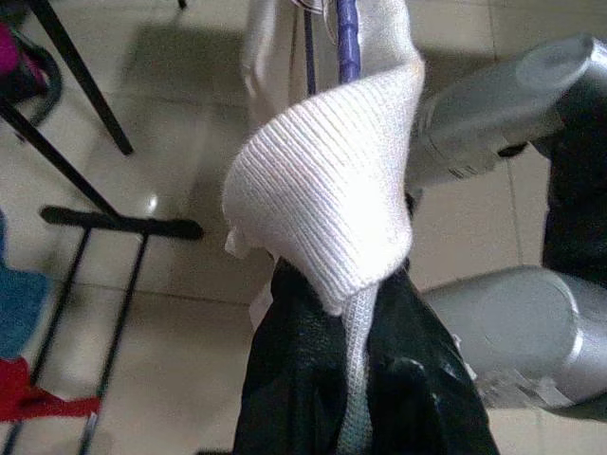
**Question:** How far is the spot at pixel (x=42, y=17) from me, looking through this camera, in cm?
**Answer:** 61.1cm

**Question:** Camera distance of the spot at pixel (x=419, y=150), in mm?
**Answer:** 412mm

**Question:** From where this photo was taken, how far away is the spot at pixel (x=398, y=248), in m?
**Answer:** 0.063m

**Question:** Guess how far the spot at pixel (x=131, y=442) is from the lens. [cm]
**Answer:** 74.7cm

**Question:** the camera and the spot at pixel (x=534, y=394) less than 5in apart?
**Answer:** No

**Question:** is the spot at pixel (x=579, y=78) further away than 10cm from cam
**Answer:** Yes

